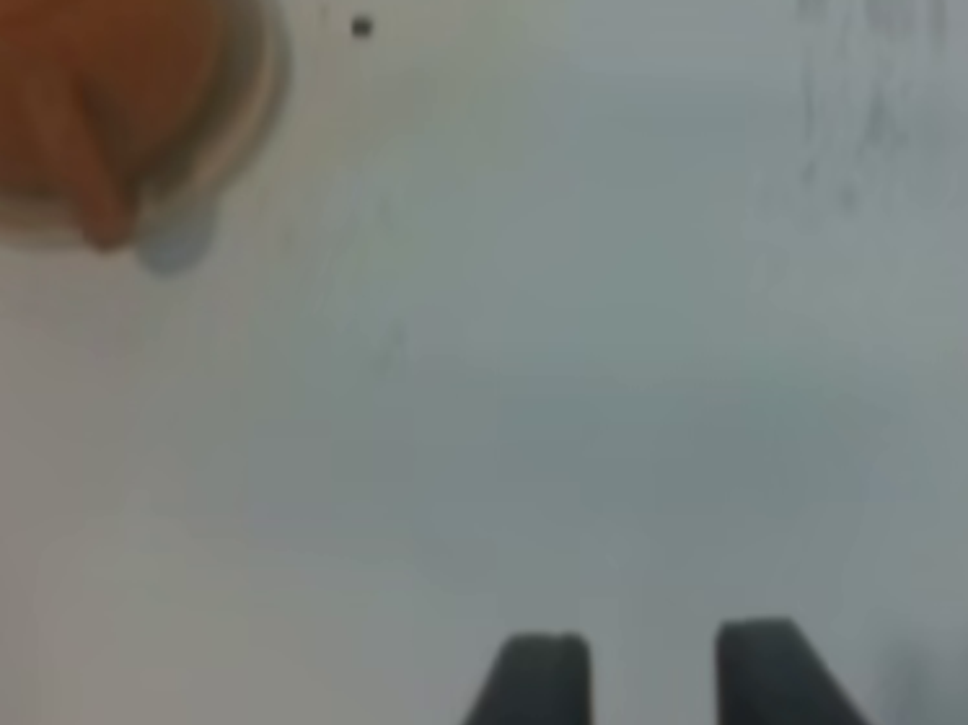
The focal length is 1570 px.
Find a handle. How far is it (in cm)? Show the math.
Pixel: (81, 172)
Edge pixels: (35, 74), (120, 245)
Apparent size = sqrt((120 - 35)^2 + (245 - 74)^2) = 191 px
True size: about 4.4 cm
Distance from the camera = focal length * true size / apparent size = 1570 * 4.4 / 191 = 36.2 cm
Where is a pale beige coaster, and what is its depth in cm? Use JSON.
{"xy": [249, 86], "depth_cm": 41.9}
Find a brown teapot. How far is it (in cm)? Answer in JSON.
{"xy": [29, 9], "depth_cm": 36.2}
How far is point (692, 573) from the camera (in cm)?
36.1
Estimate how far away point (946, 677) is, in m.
0.350
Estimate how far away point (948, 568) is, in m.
0.362
